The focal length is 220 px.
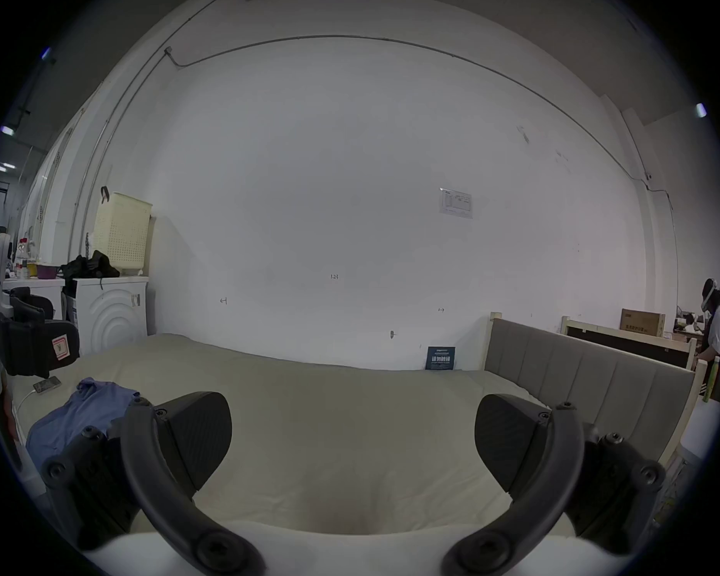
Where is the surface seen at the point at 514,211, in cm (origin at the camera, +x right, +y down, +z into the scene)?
(106.7, -52.6, 121.8)

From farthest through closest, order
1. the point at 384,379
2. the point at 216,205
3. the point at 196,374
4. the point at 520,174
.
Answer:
the point at 520,174, the point at 216,205, the point at 384,379, the point at 196,374

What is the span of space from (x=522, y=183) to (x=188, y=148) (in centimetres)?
247.6

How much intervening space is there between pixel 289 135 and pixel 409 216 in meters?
0.903

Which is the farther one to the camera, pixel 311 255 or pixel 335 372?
pixel 311 255

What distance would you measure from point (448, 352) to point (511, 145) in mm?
1628

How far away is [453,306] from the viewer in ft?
3.950

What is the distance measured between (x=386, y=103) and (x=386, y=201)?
75.9cm

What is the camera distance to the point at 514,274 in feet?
4.027

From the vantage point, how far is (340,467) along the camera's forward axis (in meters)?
0.406

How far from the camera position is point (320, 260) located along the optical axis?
3.781 feet

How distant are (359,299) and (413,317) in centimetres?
31.5

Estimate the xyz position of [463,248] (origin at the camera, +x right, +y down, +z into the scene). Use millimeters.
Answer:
(618, -235, 1199)

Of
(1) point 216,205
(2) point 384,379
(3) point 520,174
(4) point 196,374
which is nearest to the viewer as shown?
(4) point 196,374

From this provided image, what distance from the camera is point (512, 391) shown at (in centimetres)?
74.5

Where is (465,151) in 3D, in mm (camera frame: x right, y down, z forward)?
(709, -915, 1182)

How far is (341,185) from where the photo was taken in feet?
3.758

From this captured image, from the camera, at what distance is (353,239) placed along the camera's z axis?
1.160 m

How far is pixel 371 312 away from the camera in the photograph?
1176 mm

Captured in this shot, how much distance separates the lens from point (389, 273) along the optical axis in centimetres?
117.7

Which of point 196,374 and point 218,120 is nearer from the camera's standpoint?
point 196,374

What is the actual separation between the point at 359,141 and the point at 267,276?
3.194ft

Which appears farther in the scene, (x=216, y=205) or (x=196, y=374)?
(x=216, y=205)
